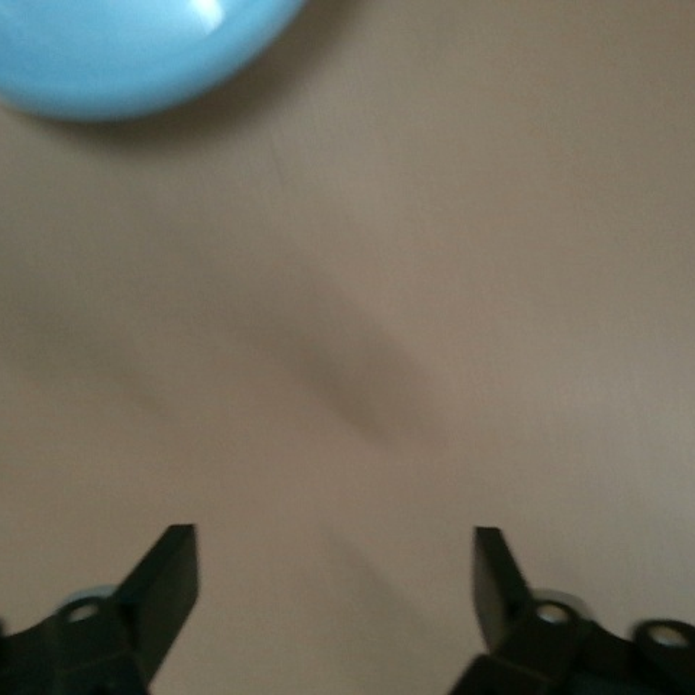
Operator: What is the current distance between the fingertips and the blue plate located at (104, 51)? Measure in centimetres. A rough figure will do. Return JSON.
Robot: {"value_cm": 20}
